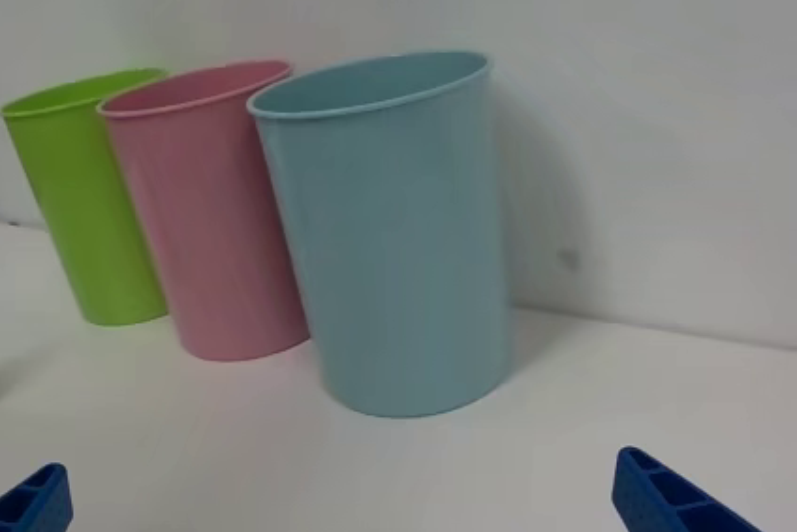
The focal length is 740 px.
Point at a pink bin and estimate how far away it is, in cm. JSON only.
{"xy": [194, 164], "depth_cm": 54.1}
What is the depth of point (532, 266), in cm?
60.8
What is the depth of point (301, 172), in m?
0.451
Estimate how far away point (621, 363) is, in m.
0.528
